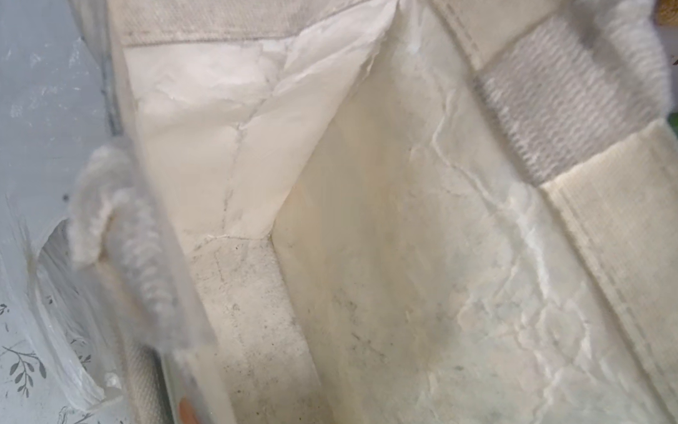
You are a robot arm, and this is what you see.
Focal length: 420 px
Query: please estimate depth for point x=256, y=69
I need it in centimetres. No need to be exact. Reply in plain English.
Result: The range from the camera to point x=256, y=69 is 15 cm.
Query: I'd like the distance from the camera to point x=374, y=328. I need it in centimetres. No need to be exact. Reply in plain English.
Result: Judging by eye, point x=374, y=328 is 21 cm from the camera.
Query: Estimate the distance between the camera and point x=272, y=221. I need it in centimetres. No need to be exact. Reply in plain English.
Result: The z-distance from the camera to point x=272, y=221 is 27 cm.
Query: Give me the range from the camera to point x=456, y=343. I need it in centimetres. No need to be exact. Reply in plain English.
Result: Seen from the camera, point x=456, y=343 lies at a depth of 17 cm.
